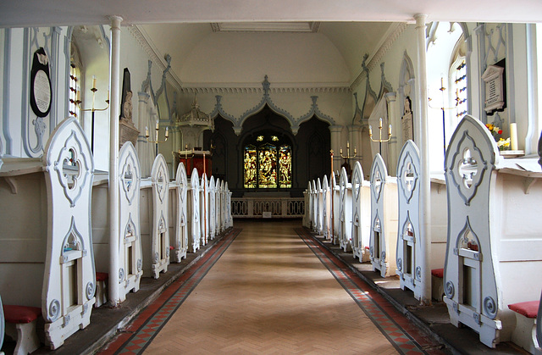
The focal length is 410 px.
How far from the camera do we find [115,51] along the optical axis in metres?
3.66

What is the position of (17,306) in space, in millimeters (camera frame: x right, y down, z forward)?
(-1588, 806, 2570)

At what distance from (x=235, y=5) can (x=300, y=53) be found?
13.9 m

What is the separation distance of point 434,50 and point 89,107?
8.39 metres

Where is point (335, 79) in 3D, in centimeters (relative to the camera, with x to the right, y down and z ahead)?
(265, -401, 1678)

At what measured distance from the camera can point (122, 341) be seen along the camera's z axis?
285 cm

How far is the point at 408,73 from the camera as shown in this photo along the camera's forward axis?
10.8 meters

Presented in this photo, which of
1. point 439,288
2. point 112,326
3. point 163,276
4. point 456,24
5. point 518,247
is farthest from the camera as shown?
point 456,24

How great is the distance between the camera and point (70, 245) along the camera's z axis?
318cm

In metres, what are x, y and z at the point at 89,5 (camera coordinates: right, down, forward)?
(-1.46, -1.38, 3.30)

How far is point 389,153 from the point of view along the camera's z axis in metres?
11.7

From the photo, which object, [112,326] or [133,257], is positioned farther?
[133,257]

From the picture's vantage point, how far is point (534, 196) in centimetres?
253

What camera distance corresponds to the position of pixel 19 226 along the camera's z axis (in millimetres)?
2646

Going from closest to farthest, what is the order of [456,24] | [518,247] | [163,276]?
1. [518,247]
2. [163,276]
3. [456,24]

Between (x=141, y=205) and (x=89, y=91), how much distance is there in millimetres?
6383

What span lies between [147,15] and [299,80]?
13615 millimetres

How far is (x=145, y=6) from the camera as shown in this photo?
339 centimetres

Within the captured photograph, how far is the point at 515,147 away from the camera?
20.4ft

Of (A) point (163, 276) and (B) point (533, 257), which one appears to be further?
(A) point (163, 276)

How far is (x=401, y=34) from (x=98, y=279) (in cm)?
1000

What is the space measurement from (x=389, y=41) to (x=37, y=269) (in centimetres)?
1123

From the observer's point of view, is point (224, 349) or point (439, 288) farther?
point (439, 288)
